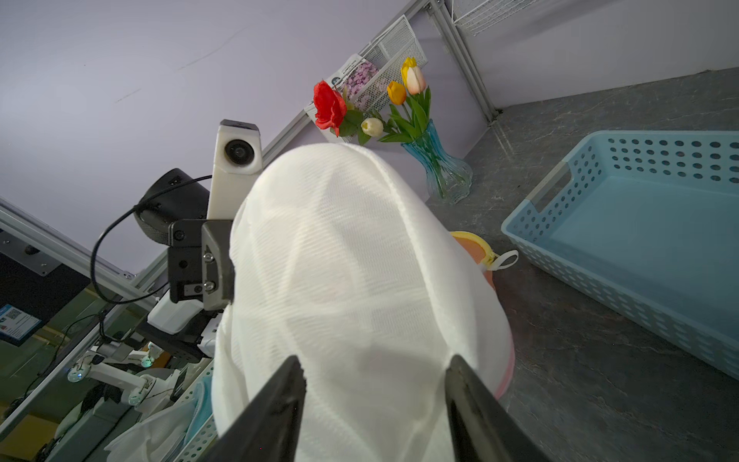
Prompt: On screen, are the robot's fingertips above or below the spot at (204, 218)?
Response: below

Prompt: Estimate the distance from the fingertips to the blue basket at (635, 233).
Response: 44.3 cm

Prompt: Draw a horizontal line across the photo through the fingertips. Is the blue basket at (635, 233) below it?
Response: no

